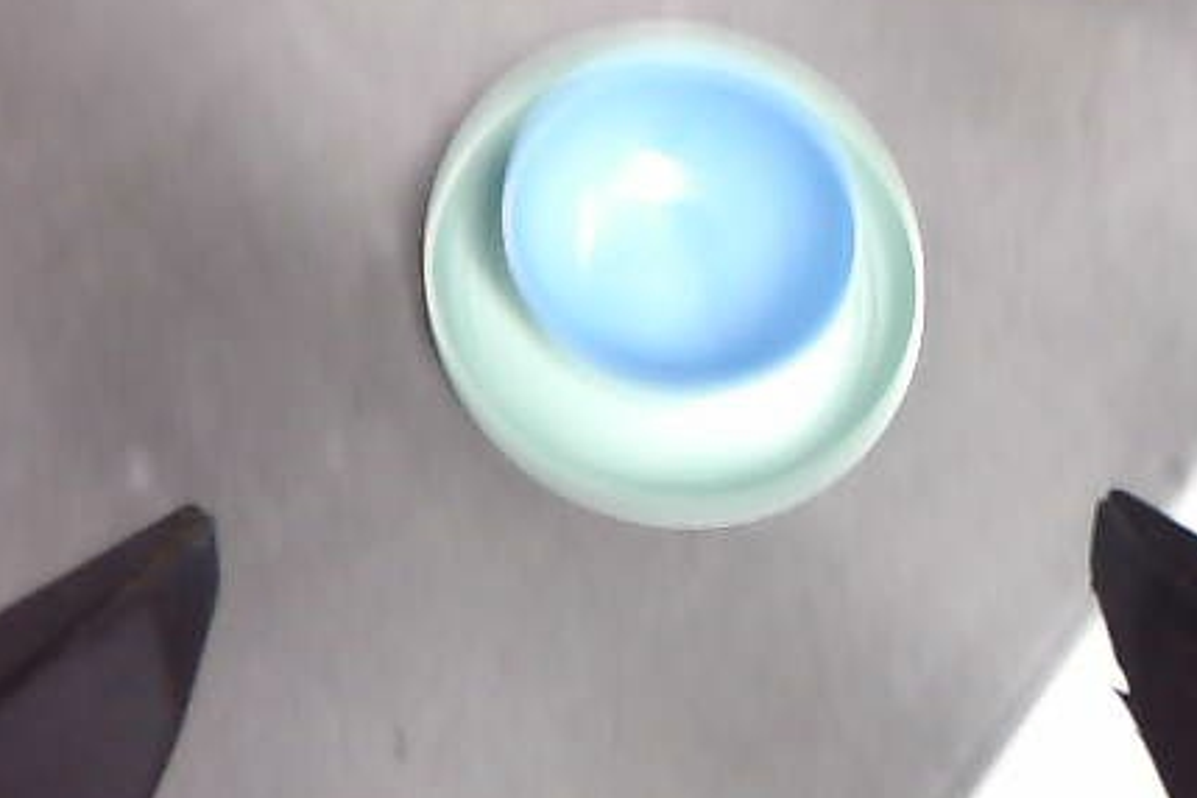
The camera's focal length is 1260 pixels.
* **the bowl width (real) (mm):** 138
* **the bowl observed depth (mm):** 536
